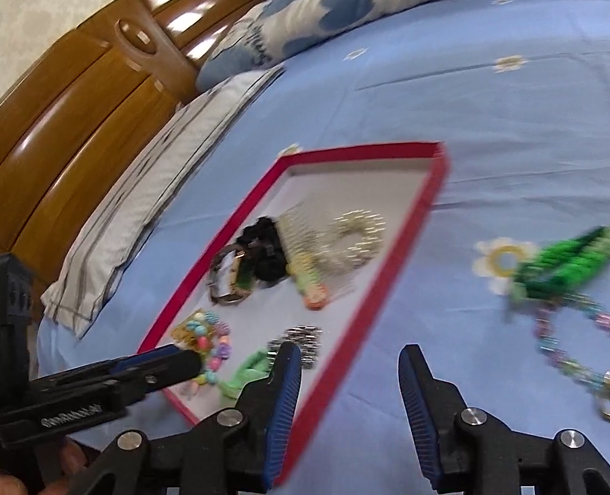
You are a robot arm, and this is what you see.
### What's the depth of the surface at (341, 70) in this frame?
Approximately 0.576 m.

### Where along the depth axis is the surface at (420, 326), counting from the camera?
Approximately 0.198 m.

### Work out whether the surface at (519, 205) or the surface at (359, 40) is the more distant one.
The surface at (359, 40).

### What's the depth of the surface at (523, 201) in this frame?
Approximately 0.210 m.

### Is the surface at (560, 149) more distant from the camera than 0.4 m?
No.

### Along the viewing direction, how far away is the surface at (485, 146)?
Approximately 0.266 m.

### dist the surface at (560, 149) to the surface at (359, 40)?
Approximately 0.590 m.

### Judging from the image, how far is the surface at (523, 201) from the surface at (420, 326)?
Approximately 0.121 m.

